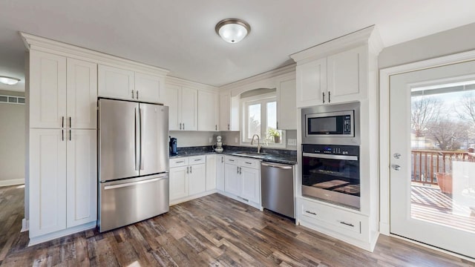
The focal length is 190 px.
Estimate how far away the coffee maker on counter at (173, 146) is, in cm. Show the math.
Opposite edges: (172, 137), (173, 155)
Actual span ≈ 37.6 cm
Span in pixels = √((173 - 172)² + (155 - 137)²) = 18 px
Distance = focal length · actual span / span in pixels = 190 · 37.6 / 18 = 396.9 cm
